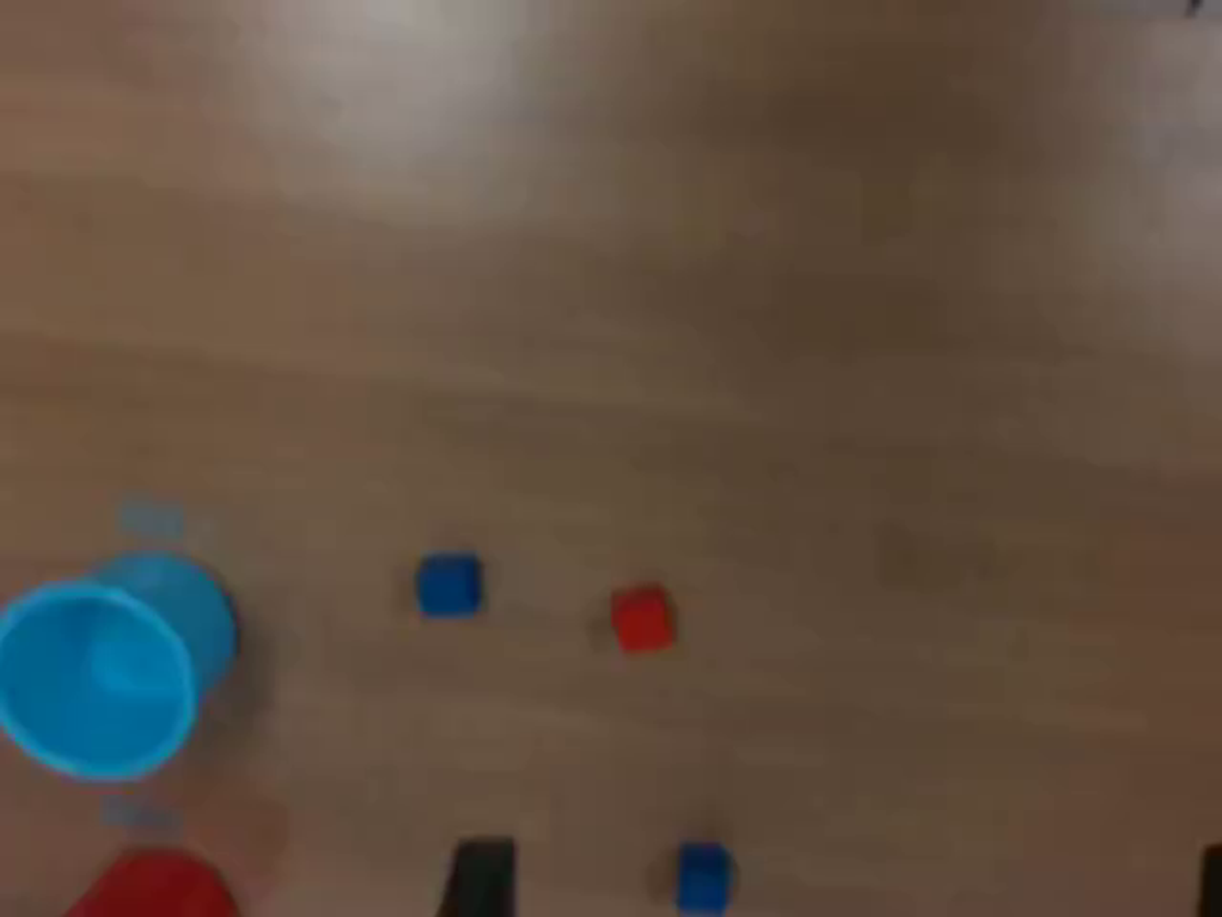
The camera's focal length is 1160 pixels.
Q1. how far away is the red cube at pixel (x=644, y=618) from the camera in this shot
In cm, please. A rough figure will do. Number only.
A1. 57

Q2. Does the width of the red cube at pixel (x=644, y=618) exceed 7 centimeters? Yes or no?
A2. No

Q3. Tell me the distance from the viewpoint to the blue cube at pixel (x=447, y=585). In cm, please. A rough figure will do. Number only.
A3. 56

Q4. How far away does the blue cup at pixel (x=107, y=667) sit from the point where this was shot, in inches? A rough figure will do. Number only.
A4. 24

